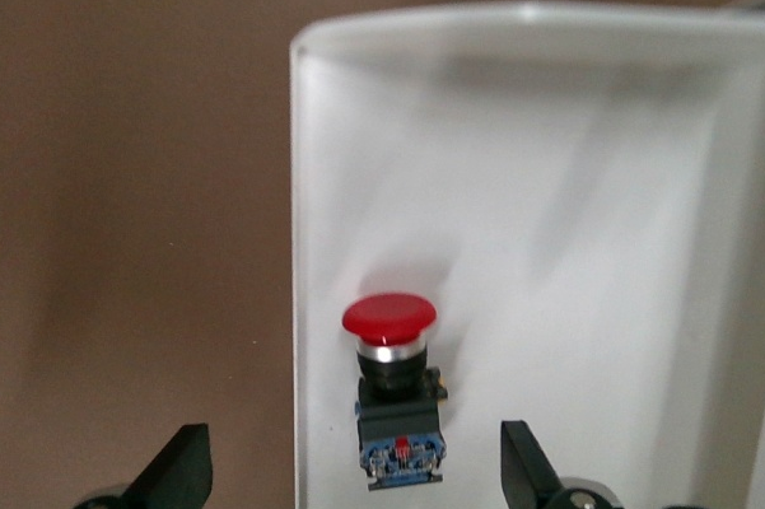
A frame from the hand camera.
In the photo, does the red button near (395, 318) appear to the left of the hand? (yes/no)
no
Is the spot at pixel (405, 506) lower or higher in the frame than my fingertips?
The spot at pixel (405, 506) is lower in the frame.
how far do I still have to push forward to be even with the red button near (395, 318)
Around 5.0 centimeters to go.
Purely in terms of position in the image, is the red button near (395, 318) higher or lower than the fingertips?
The red button near (395, 318) is higher in the image.
